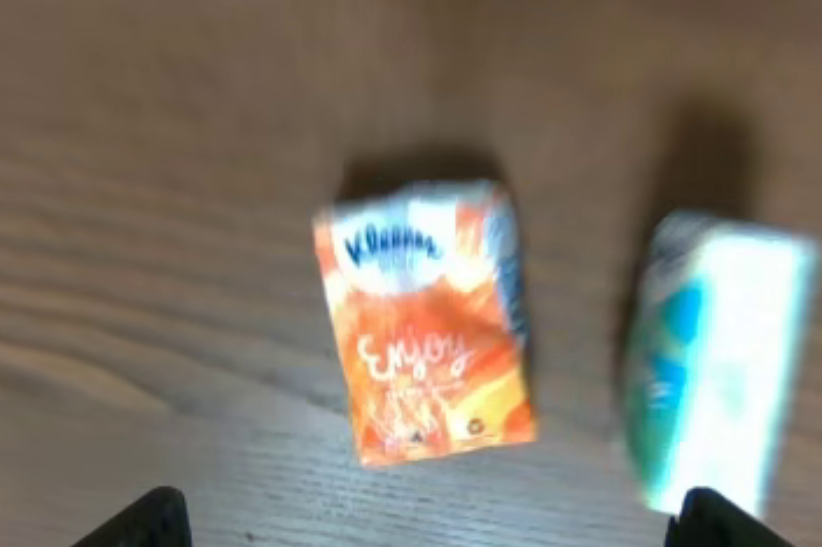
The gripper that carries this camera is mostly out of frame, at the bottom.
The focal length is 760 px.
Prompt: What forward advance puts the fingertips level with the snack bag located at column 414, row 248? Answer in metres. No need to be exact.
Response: Something like 0.12 m.

